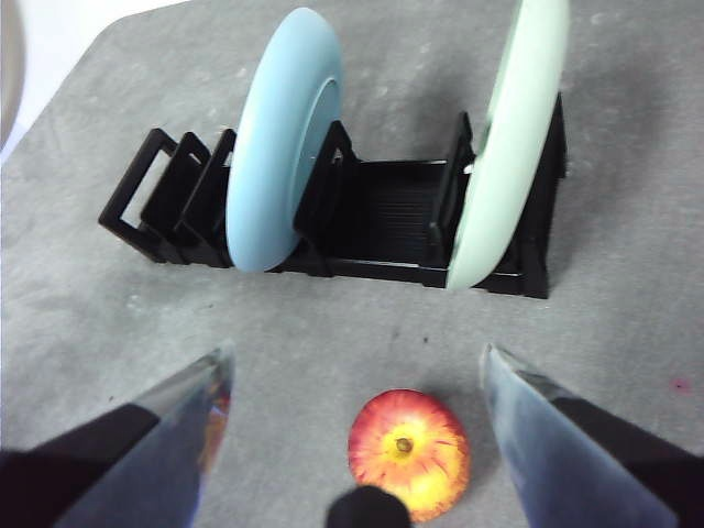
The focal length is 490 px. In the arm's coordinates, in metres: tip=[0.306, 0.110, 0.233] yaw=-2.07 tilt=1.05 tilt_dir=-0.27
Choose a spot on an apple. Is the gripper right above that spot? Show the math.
Apple: pixel (409, 444)
Going straight down, the gripper lands at: (485, 510)
Error right in the image: about -0.029 m
Error up in the image: about 0.024 m
Image right, in the arm's axes = (cos(yaw), sin(yaw)) = (cos(-2.07), sin(-2.07)) = (-0.479, -0.878)
Image up, in the arm's axes = (-sin(yaw), cos(yaw)) = (0.878, -0.479)
Move = error right * image right + error up * image up = -0.029 * (-0.479, -0.878) + 0.024 * (0.878, -0.479) = (0.035, 0.014) m
Goal = tip + move = (0.306, 0.110) + (0.035, 0.014) = (0.341, 0.124) m
Distance to move = sqrt(0.035^2 + 0.014^2) = 0.038 m
Lined up (within 0.02 m)? 0.038 >= 0.02, so no
